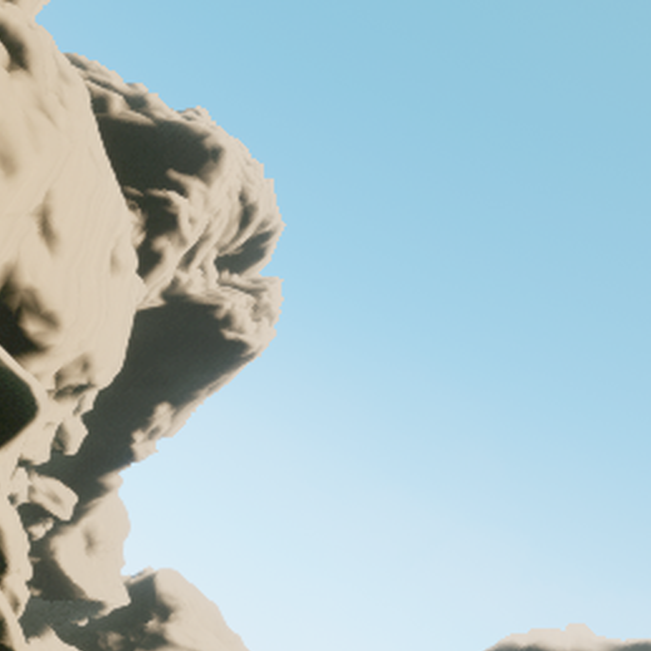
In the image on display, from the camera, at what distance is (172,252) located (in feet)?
163

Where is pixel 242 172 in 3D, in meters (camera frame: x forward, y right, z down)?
(58.76, -6.41, -10.72)

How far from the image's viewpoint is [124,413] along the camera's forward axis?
195 ft

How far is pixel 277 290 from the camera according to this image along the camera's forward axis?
65.0 m

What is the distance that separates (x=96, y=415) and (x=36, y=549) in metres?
14.3

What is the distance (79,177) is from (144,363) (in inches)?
1231

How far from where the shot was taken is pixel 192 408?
67.7 metres

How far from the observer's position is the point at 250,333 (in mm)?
61192

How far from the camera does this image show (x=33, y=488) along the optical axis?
54.2 m

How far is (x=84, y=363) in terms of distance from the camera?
1116 inches

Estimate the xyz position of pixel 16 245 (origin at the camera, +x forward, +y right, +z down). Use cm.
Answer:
(2452, -986, -252)

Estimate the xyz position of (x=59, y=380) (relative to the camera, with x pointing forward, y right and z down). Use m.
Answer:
(27.84, -9.73, 2.02)

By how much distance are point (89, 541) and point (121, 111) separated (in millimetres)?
38825

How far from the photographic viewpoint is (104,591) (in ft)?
212

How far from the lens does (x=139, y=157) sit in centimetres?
4865
